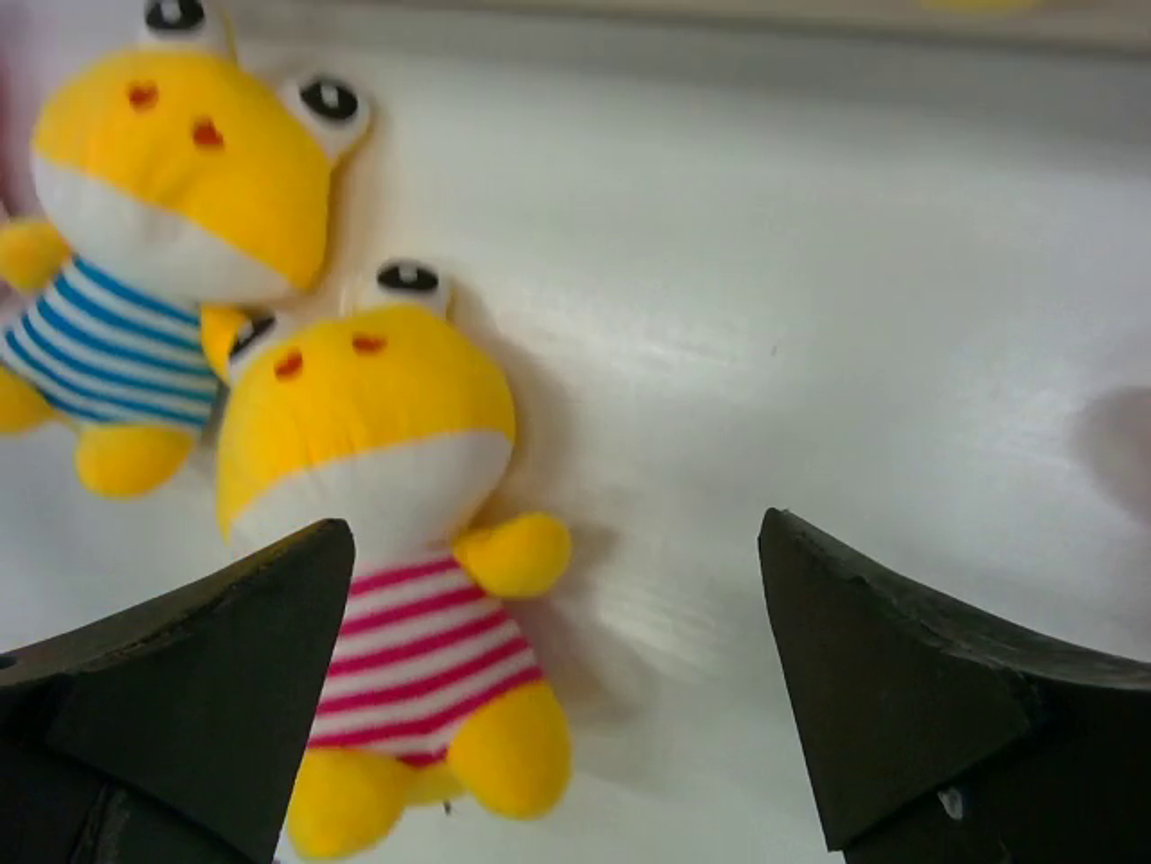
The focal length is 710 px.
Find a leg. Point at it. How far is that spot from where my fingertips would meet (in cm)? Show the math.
Where the fingertips would meet: pixel (554, 529), depth ≈ 14.9 cm
Leg: pixel (509, 755), depth ≈ 23.0 cm
Forward = object depth - fingertip depth = 23.0 - 14.9 = 8.1 cm
Right of the fingertips ≈ -1.7 cm
Down from the fingertips ≈ 8.4 cm
Straight-line distance = √(forward² + right² + down²) = √(8.1² + (-1.7)² + 8.4²) = 11.8 cm
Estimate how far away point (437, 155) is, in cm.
30.6
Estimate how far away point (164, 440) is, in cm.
31.4
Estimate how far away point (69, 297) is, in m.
0.290
